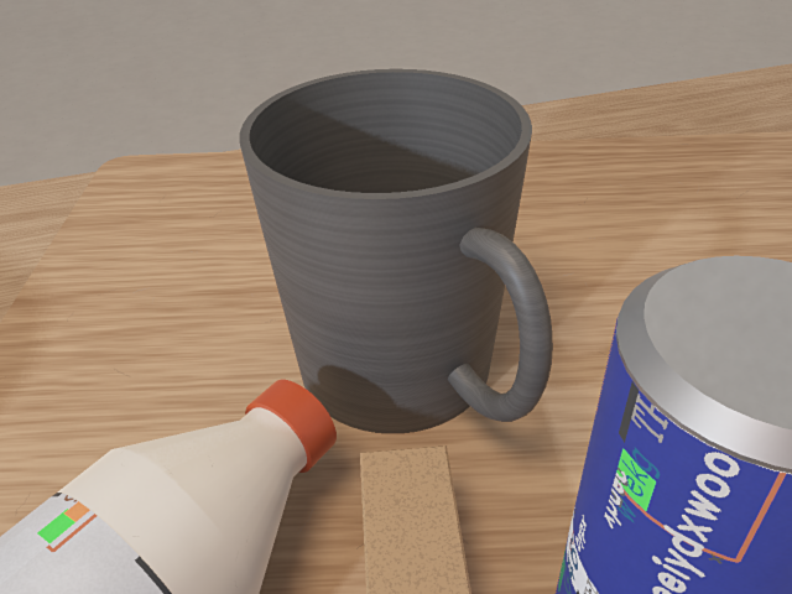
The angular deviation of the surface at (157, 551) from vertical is 57°.
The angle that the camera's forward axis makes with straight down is 51°.
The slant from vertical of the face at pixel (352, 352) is 4°.
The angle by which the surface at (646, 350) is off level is 45°.
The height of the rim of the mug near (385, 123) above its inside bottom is 0.105 m.
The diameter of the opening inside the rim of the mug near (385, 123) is 0.092 m.
